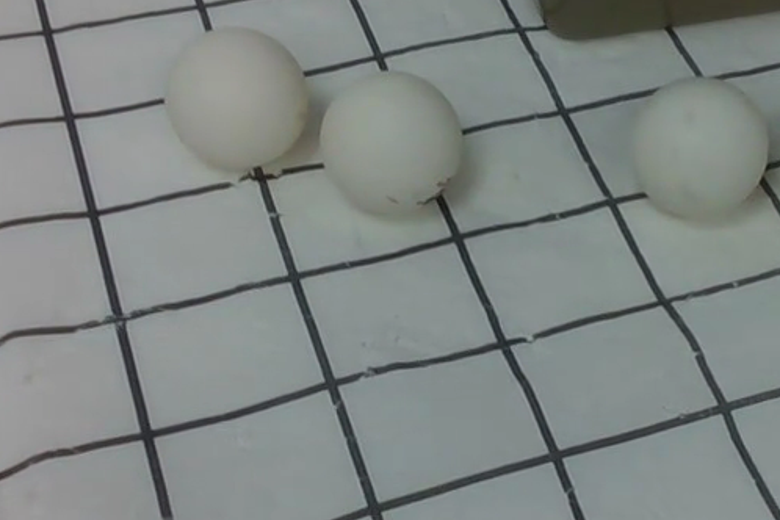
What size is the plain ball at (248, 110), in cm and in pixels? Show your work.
Actual span ~ 4.0 cm
Opposite edges: (186, 48), (287, 149)
Span in the image = sqrt((287 - 186)**2 + (149 - 48)**2) = 143 px
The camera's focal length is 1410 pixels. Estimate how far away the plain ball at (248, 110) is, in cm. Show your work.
Depth = focal length * actual span / span in the image = 1410 * 4.0 / 143 = 39.4 cm
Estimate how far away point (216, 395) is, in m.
0.37
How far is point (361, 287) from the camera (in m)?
0.40
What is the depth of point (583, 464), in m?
0.37
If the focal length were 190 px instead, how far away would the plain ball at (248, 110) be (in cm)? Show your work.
Depth = focal length * actual span / span in the image = 190 * 4.0 / 143 = 5.3 cm
